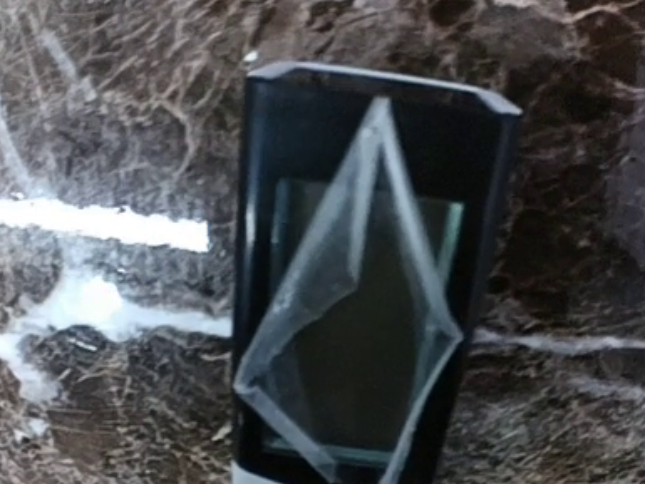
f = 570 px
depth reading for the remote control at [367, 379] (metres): 0.065
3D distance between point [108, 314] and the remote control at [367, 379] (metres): 0.054
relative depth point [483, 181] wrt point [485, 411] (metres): -0.041
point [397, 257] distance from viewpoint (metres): 0.059
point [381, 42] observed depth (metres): 0.075
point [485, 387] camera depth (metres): 0.094
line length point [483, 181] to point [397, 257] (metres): 0.012
